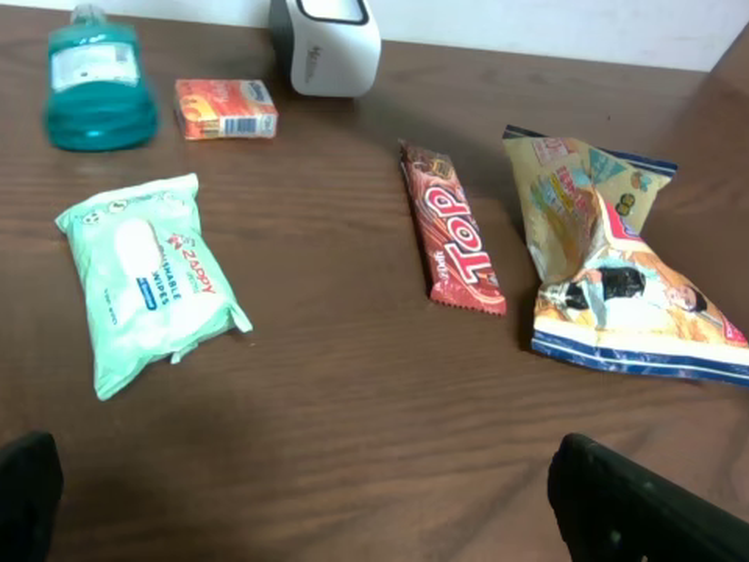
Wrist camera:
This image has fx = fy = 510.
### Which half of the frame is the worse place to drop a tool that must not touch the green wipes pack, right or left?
left

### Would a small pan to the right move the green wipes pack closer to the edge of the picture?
yes

